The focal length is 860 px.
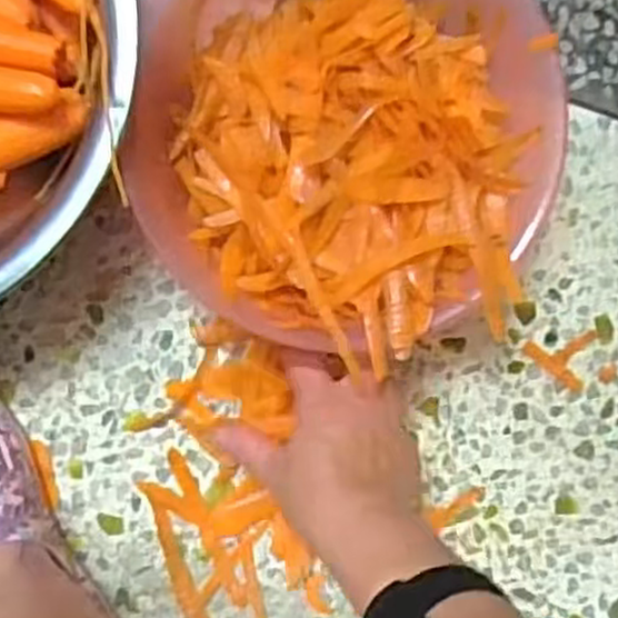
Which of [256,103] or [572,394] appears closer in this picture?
[256,103]

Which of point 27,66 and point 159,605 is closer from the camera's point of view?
point 27,66

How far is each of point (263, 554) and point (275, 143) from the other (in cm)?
27.6

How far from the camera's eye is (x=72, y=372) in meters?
0.56

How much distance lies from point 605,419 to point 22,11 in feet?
1.52

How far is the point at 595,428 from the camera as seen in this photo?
0.61 meters

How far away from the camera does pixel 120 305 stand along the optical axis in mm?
564

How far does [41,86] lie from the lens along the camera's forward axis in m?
0.46

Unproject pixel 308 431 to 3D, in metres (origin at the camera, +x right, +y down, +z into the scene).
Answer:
(0.000, 0.071, 0.496)

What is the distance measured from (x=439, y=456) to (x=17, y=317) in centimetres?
29.9

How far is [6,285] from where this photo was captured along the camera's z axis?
17.90 inches

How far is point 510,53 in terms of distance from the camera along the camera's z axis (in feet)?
1.67

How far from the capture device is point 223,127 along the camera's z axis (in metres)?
0.52

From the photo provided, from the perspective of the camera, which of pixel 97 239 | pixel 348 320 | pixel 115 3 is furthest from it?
pixel 97 239

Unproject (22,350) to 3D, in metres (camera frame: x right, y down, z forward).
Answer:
(-0.185, 0.027, 0.559)

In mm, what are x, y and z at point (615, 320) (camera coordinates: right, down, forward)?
(217, 8, 601)

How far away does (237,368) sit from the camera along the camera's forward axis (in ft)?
1.87

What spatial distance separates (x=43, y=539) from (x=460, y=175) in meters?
0.33

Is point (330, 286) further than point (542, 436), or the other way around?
point (542, 436)

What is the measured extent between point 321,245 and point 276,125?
7.5 centimetres

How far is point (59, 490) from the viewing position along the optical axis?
22.35 inches

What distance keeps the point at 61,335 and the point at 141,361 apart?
54mm

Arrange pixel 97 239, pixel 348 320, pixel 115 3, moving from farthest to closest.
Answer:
pixel 97 239 → pixel 348 320 → pixel 115 3
